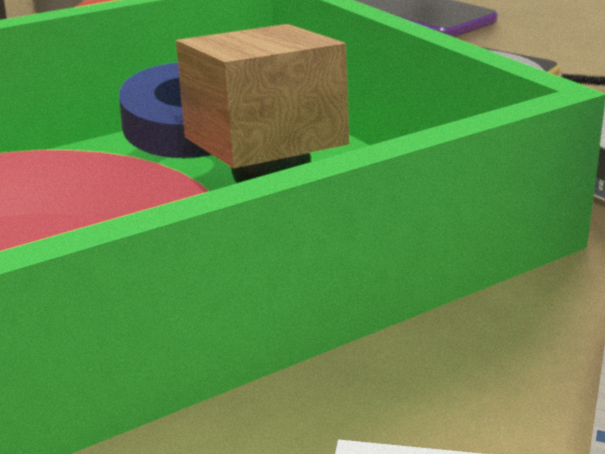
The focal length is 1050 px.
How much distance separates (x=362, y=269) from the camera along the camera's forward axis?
0.405 meters

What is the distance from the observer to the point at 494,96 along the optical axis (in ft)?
1.601

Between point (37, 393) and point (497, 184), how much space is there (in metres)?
0.201

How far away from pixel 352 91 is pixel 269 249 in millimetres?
229

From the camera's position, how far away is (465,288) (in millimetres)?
445

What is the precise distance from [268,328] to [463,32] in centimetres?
44.3

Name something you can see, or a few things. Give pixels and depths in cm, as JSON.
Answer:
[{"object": "block", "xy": [264, 93], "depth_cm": 44.3}, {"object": "phone", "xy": [420, 7], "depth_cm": 81.0}]

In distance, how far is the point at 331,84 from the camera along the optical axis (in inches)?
17.97

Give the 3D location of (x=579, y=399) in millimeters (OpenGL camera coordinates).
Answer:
(101, -63, -383)

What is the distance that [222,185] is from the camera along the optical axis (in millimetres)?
540

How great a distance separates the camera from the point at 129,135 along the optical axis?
0.521m

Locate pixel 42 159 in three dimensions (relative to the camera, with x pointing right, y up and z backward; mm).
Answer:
(-130, 34, -528)

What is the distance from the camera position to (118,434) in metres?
0.368

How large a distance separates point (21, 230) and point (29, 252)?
0.545 ft

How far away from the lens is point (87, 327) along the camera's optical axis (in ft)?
1.128
